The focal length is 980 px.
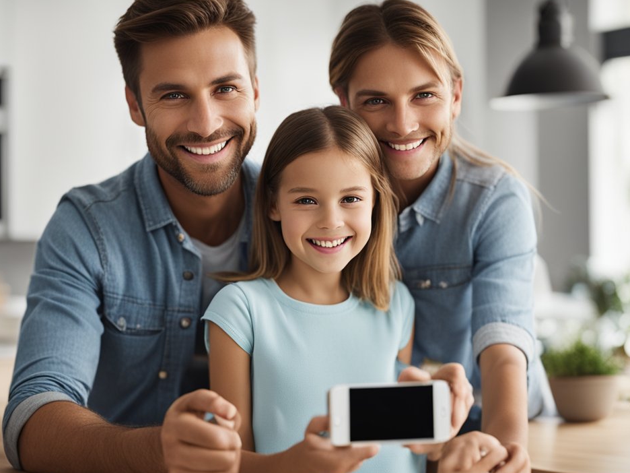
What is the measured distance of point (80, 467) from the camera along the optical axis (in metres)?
1.33

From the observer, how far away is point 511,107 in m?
3.84

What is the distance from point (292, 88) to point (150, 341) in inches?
128

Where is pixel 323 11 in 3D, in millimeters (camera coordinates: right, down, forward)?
(42, -1125, 4913)

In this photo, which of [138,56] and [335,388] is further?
[138,56]

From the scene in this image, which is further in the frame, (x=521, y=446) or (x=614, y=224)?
(x=614, y=224)

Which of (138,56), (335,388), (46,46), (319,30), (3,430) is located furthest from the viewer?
(319,30)

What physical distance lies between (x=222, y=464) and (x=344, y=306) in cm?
49

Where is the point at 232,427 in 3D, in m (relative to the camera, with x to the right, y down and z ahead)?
(-0.10, 0.23, 1.16)

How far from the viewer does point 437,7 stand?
533cm

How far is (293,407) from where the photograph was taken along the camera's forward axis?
1.47 meters

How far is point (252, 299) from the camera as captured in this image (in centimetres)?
152

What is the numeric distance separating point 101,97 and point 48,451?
3.11 metres

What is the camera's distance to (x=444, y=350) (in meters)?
1.80

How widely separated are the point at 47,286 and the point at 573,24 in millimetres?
4473

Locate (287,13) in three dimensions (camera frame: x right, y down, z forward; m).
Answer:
(-0.14, -1.09, 4.80)

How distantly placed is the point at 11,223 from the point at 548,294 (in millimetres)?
2618

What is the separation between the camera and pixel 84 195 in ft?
5.65

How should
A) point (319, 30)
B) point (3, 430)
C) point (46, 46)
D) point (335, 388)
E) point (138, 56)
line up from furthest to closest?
point (319, 30) > point (46, 46) > point (138, 56) > point (3, 430) > point (335, 388)

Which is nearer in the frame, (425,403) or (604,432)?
(425,403)

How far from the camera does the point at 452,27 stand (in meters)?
5.38

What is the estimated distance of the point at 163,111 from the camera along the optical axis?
5.45 ft

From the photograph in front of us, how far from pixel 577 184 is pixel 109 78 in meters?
2.68
